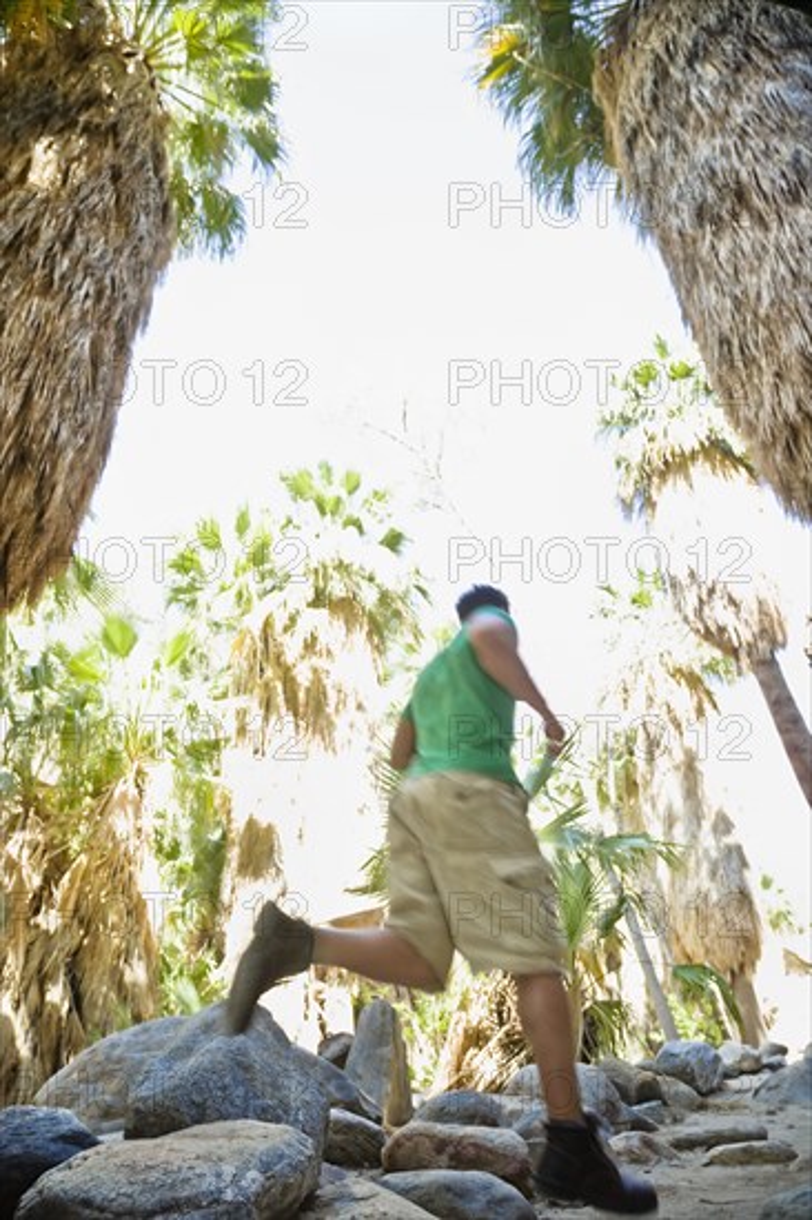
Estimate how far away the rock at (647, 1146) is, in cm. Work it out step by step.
Opposite edges: (611, 1146), (675, 1150)
Actual span ≈ 30.5 cm
Span in pixels = √((675 − 611)² + (1150 − 1146)²) = 64 px
Focal length ≈ 1000 px
Distance = focal length × actual span ÷ span in pixels = 1000 × 30.5 ÷ 64 = 476.6 cm
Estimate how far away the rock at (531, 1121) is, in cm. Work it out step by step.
Opposite edges: (531, 1104), (531, 1142)
Actual span ≈ 20.3 cm
Span in pixels = 1142 − 1104 = 38 px
Distance = focal length × actual span ÷ span in pixels = 1000 × 20.3 ÷ 38 = 534.2 cm
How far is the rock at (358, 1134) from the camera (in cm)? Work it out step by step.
Opposite edges: (352, 1112), (352, 1169)
Actual span ≈ 28.3 cm
Span in pixels = 1169 − 1112 = 57 px
Distance = focal length × actual span ÷ span in pixels = 1000 × 28.3 ÷ 57 = 496.5 cm
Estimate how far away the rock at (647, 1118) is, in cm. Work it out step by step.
Opposite edges: (628, 1115), (666, 1115)
Actual span ≈ 24.1 cm
Span in pixels = 666 − 628 = 38 px
Distance = focal length × actual span ÷ span in pixels = 1000 × 24.1 ÷ 38 = 634.2 cm
